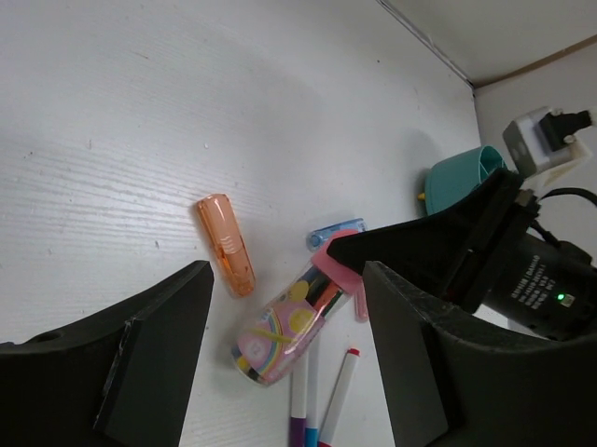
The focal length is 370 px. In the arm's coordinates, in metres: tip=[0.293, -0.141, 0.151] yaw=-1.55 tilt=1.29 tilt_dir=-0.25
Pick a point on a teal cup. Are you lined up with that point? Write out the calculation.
Teal cup: at (451, 181)
Going straight down, the gripper lands at: (151, 298)
Error right in the picture ≈ 0.360 m
Error up in the picture ≈ 0.176 m
Picture right, in the arm's axes = (cos(yaw), sin(yaw)) = (cos(-1.55), sin(-1.55)) = (0.021, -1.000)
Picture up, in the arm's axes = (-sin(yaw), cos(yaw)) = (1.000, 0.021)
Move = error right * picture right + error up * picture up = 0.360 * (0.021, -1.000) + 0.176 * (1.000, 0.021) = (0.184, -0.356) m
Goal = tip + move = (0.293, -0.141) + (0.184, -0.356) = (0.477, -0.497) m
Length of the move = sqrt(0.184^2 + (-0.356)^2) = 0.401 m
Lined up (within 0.02 m)? 0.401 >= 0.02, so no
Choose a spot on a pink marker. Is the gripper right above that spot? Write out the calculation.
Pink marker: at (340, 391)
Going straight down, the gripper lands at: (151, 298)
Error right in the picture ≈ 0.196 m
Error up in the picture ≈ -0.077 m
Picture right, in the arm's axes = (cos(yaw), sin(yaw)) = (cos(-1.55), sin(-1.55)) = (0.021, -1.000)
Picture up, in the arm's axes = (-sin(yaw), cos(yaw)) = (1.000, 0.021)
Move = error right * picture right + error up * picture up = 0.196 * (0.021, -1.000) + (-0.077) * (1.000, 0.021) = (-0.073, -0.198) m
Goal = tip + move = (0.293, -0.141) + (-0.073, -0.198) = (0.220, -0.339) m
Length of the move = sqrt((-0.073)^2 + (-0.198)^2) = 0.211 m
Lined up (within 0.02 m)? 0.211 >= 0.02, so no
